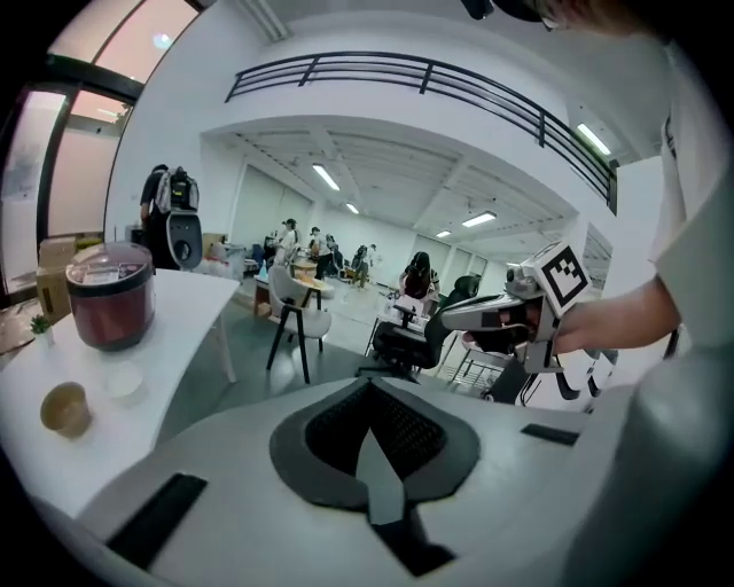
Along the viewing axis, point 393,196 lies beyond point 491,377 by 193 centimetres.
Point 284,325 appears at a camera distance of 112 centimetres.
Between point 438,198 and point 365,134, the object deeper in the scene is point 438,198.
